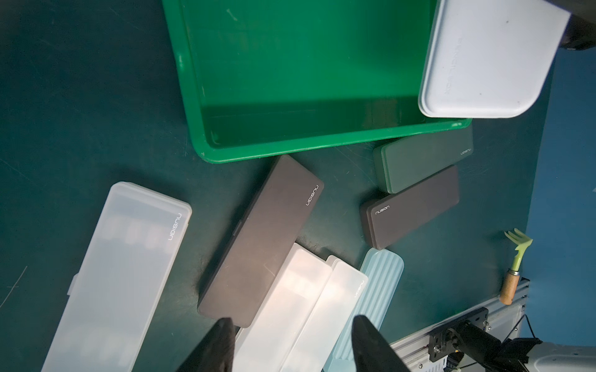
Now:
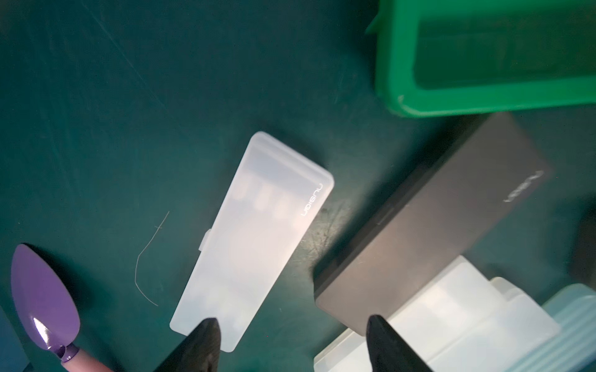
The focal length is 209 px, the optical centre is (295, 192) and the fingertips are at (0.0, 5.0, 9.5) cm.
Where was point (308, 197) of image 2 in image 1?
[171, 225]
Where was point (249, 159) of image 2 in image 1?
[112, 204]
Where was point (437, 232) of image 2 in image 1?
[274, 232]
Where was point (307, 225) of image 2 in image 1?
[176, 247]
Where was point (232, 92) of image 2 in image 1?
[90, 153]
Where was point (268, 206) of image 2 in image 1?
[138, 239]
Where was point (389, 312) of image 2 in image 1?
[261, 299]
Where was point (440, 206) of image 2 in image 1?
[270, 215]
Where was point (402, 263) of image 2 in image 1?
[257, 259]
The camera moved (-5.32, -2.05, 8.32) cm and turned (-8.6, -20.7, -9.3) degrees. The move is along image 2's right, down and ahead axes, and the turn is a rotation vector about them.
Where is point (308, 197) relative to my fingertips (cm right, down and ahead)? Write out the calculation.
Match in image 1: (171, 225)
Lens distortion: small
Without the rotation = (171, 225) rotated by (8.6, 20.7, 9.3) degrees = (258, 179)
Disparity in x = 258 - 308 = -50 px
Pixels from centre = 258 - 295 = -37 px
Depth = (focal length · move right - pixels from centre · move ahead) / disparity = (209 · (-5.32) - (-37) · 8.32) / (-50) = (-1111.88 - (-307.84)) / (-50) = -804.04 / (-50) = 16.1 cm
Right of the camera = (x - centre x) · depth / focal length = (308 - 295) · 16.1 / 209 = 1.0 cm
Down from the camera = (y - centre y) · depth / focal length = (197 - 192) · 16.1 / 209 = 0.4 cm
From the fingertips = (right, down, depth) - fingertips = (1.0, 0.4, 16.1) - (0.0, 5.0, 9.5) = (1.0, -4.6, 6.6) cm
Between the fingers? no
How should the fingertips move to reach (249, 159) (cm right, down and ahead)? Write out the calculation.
Match in image 1: (112, 204)
Lens distortion: small
Without the rotation = (112, 204) rotated by (8.6, 20.7, 9.3) degrees = (218, 154)
Disparity in x = 218 - 249 = -31 px
Pixels from centre = 218 - 295 = -77 px
Depth = (focal length · move right - pixels from centre · move ahead) / disparity = (209 · (-5.32) - (-77) · 8.32) / (-31) = (-1111.88 - (-640.64)) / (-31) = -471.24 / (-31) = 15.2 cm
Right of the camera ≈ -3.3 cm
Down from the camera ≈ -2.2 cm
From the fingertips = (right, down, depth) - fingertips = (-3.3, -2.2, 15.2) - (0.0, 5.0, 9.5) = (-3.3, -7.2, 5.7) cm
Between the fingers? no
